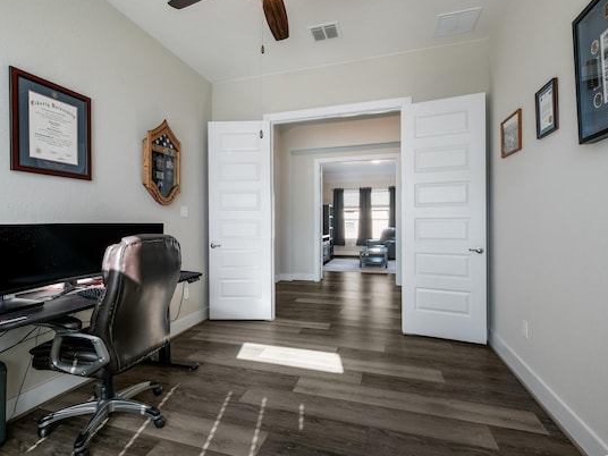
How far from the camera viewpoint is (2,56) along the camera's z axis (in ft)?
5.64

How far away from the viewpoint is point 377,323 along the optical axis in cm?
356

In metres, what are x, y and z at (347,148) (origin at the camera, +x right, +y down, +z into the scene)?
(0.81, -1.51, 5.84)

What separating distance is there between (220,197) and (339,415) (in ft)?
8.36

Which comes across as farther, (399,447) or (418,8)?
(418,8)

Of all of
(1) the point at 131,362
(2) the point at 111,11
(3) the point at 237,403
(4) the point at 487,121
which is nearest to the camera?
(1) the point at 131,362

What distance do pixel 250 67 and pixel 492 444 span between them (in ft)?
12.7

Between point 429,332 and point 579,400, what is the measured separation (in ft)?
4.89

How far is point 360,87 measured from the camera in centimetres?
340

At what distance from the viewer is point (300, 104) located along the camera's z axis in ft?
11.8

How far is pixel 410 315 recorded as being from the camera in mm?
3193

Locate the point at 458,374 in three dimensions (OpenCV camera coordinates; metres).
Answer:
(1.16, 1.11, 2.40)

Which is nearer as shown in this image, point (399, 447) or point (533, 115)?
point (399, 447)

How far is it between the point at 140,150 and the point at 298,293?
3.27m

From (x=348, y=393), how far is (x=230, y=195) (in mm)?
2385

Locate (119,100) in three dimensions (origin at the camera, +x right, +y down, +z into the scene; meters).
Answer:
(-1.56, -1.07, 2.51)

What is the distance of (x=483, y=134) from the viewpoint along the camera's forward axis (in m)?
2.90

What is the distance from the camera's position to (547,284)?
2.00 meters

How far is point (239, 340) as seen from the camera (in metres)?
3.02

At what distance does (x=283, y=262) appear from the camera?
244 inches

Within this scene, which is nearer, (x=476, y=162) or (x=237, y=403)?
(x=237, y=403)

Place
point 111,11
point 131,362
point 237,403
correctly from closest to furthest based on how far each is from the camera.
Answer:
point 131,362
point 237,403
point 111,11

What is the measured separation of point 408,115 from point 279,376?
269 centimetres
